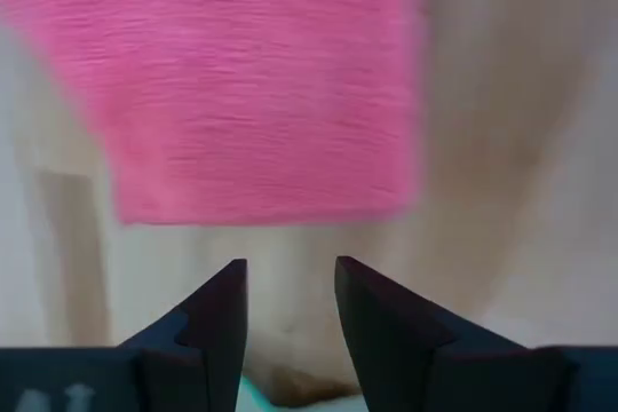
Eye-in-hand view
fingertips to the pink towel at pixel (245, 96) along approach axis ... 44 millimetres
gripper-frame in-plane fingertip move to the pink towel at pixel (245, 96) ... 14 millimetres to the left, then 48 millimetres up
